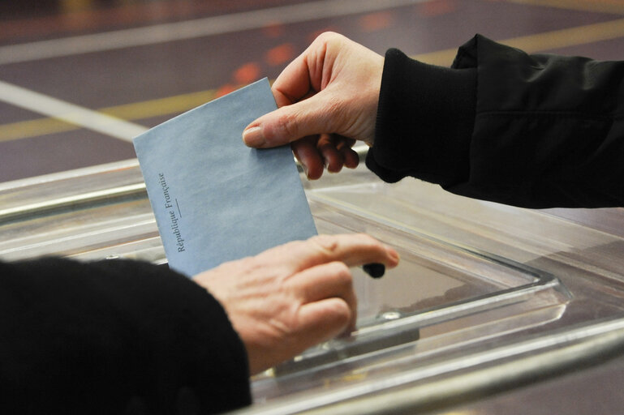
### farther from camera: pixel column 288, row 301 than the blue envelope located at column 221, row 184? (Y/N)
N

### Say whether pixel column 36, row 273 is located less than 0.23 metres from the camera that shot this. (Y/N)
N

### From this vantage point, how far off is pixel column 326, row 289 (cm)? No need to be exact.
54 centimetres.

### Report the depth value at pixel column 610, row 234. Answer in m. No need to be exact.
Close to 0.76 metres.

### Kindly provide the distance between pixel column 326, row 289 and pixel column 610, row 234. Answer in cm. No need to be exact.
It comes to 29 centimetres.

